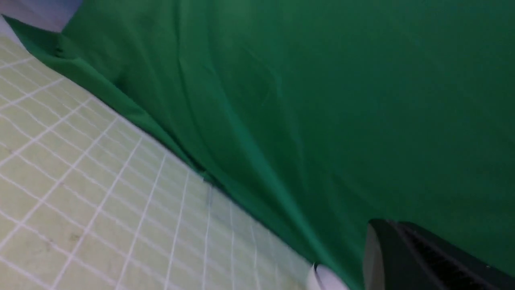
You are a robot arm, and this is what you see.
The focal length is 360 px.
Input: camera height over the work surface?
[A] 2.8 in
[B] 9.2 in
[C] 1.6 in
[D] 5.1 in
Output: B
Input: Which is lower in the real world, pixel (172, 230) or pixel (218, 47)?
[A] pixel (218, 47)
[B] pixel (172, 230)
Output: B
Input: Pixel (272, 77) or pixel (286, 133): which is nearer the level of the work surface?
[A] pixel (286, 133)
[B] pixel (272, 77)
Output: A
